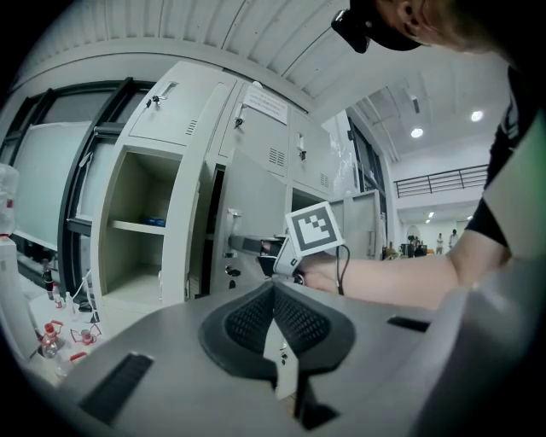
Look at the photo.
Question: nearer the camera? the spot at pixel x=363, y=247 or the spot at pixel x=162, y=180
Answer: The spot at pixel x=363, y=247, it seems.

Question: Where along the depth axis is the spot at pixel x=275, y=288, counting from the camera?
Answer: 10.1 centimeters.

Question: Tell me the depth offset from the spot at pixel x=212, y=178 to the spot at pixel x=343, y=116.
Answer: About 164.6 centimeters further away.

